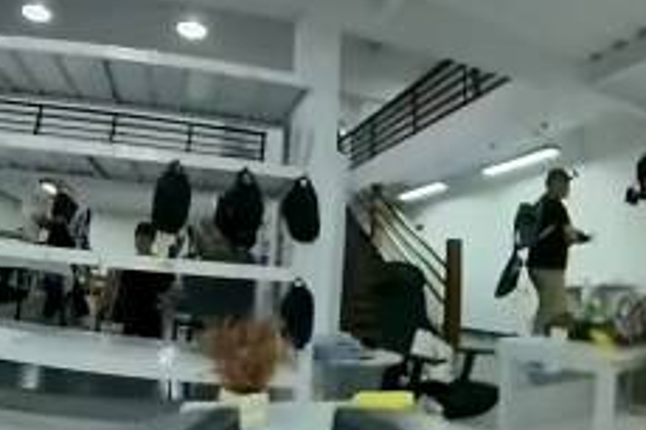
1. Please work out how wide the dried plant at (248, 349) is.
roughly 0.153 m
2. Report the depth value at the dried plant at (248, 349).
roughly 0.862 m
